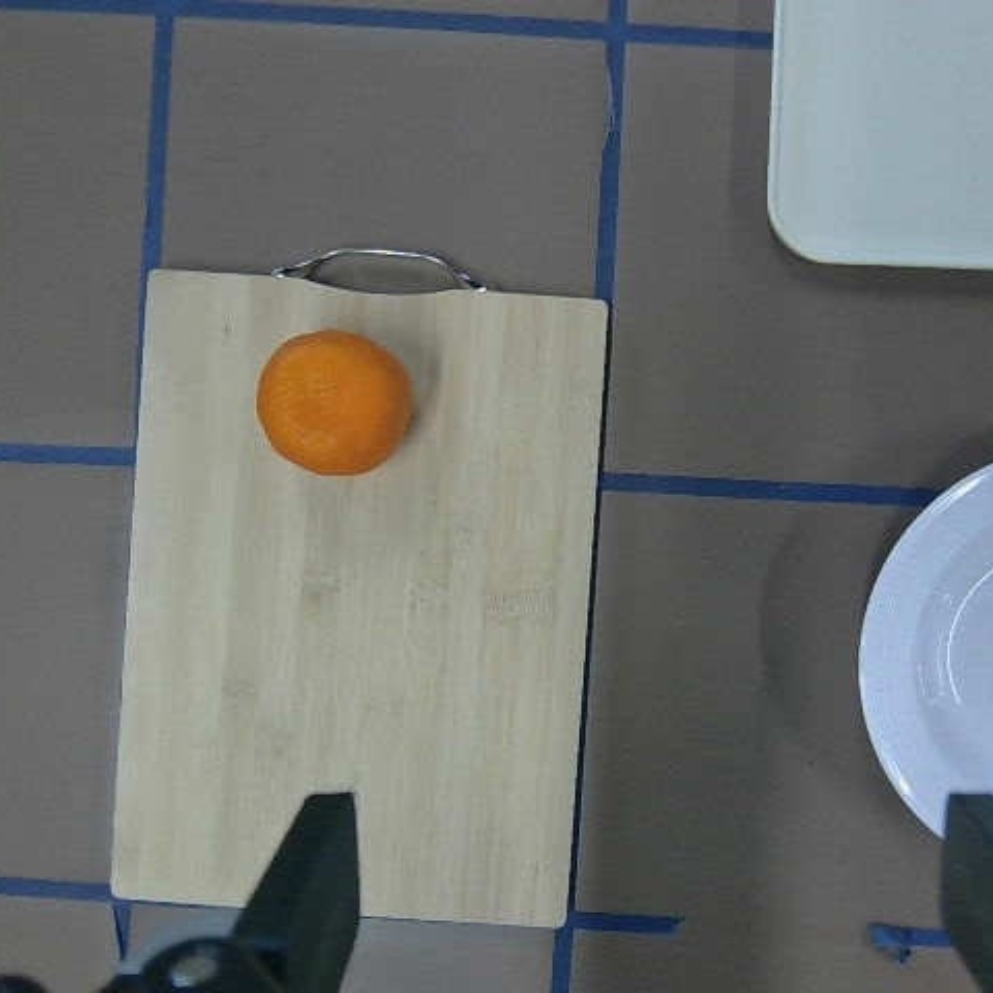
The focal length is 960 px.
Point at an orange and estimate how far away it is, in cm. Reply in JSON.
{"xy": [336, 392], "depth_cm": 44.1}
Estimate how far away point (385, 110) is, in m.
0.517
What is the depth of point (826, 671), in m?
0.524
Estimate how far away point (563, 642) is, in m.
0.512
